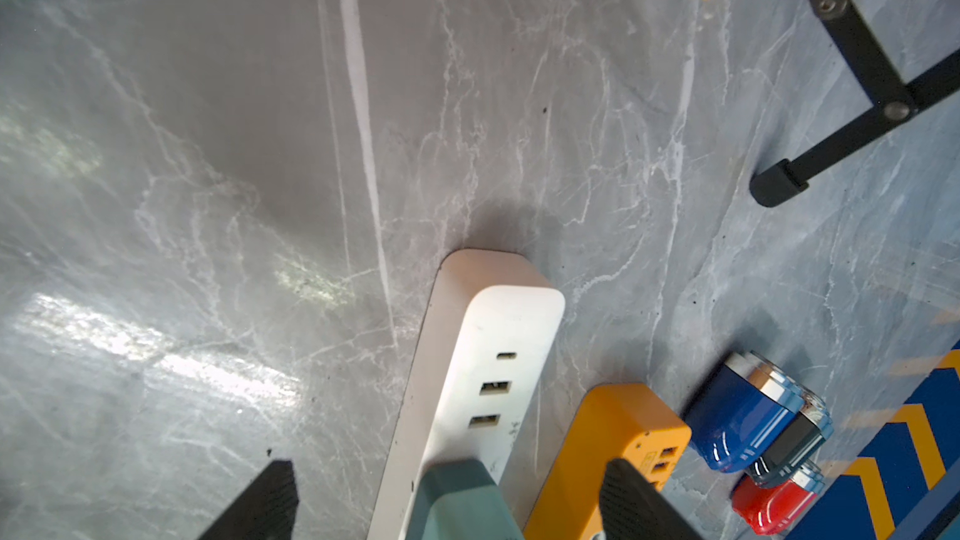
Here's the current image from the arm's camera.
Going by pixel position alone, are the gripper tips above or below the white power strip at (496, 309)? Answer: Below
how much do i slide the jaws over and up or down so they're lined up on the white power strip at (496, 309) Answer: Right: 1.4 centimeters, up: 0.9 centimeters
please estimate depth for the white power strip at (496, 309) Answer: 13.6 centimeters
